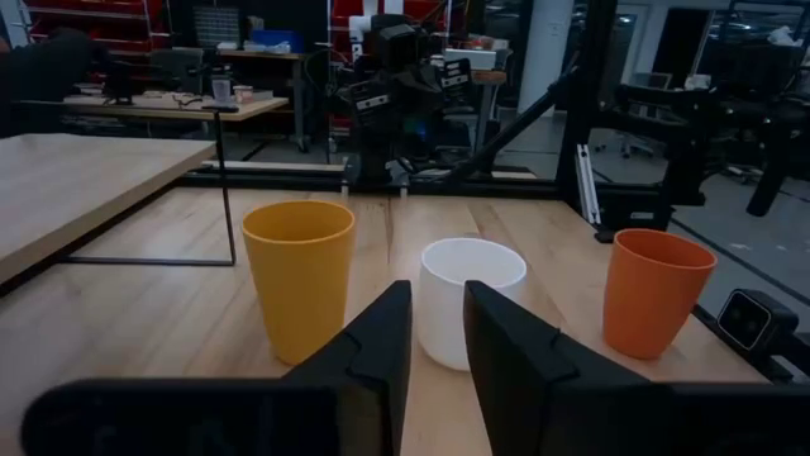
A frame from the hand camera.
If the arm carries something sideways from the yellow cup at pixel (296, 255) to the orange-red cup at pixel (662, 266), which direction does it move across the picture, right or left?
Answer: right
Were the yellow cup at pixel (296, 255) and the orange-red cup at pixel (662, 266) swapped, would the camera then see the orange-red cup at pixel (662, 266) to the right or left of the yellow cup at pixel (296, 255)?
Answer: left
